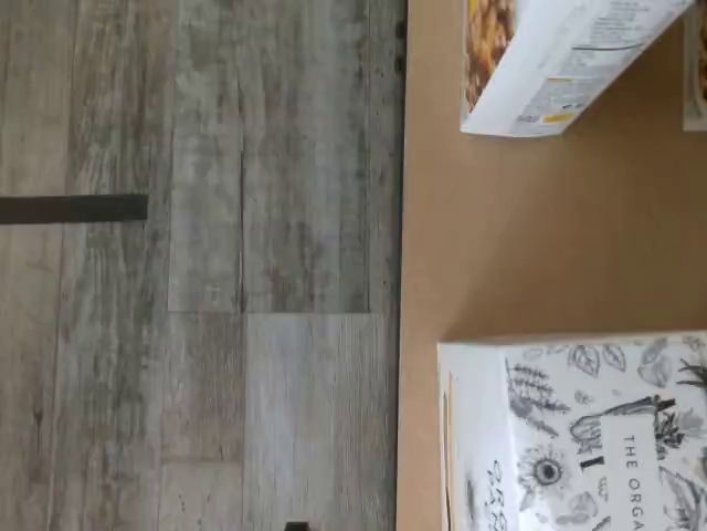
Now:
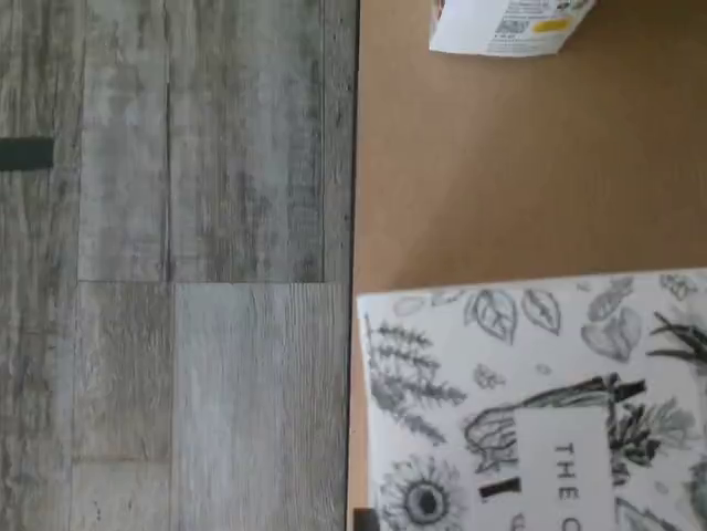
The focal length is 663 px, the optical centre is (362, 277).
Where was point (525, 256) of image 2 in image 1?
[537, 292]
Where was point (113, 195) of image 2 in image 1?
[196, 241]
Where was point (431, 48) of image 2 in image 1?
[462, 130]
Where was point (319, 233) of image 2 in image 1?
[365, 273]
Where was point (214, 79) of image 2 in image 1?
[279, 147]
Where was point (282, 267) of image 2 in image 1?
[334, 300]
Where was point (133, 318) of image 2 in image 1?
[212, 342]
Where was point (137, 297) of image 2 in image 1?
[216, 325]
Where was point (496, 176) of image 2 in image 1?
[514, 230]
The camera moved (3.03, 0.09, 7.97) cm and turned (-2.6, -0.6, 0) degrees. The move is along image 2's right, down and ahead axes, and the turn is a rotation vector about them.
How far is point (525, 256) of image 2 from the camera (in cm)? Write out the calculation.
Same point in image 1: (537, 292)
Lens distortion: small
Corrected for the turn = (537, 292) rotated by (2.6, 0.6, 0) degrees = (544, 262)
Disparity in x = 544 - 525 = 19 px
Pixels from centre = 544 - 362 = 182 px
Depth = (focal length * move right - pixels from centre * move ahead) / disparity = (663 * 3.03 - 182 * 7.97) / 19 = (2008.89 - 1450.54) / 19 = 558.35 / 19 = 29.4 cm
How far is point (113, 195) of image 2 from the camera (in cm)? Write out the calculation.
Same point in image 1: (196, 241)
Lens distortion: small
Corrected for the turn = (196, 241) rotated by (2.6, 0.6, 0) degrees = (203, 211)
Disparity in x = 203 - 113 = 90 px
Pixels from centre = 203 - 362 = -159 px
Depth = (focal length * move right - pixels from centre * move ahead) / disparity = (663 * 3.03 - (-159) * 7.97) / 90 = (2008.89 - (-1267.23)) / 90 = 3276.12 / 90 = 36.4 cm
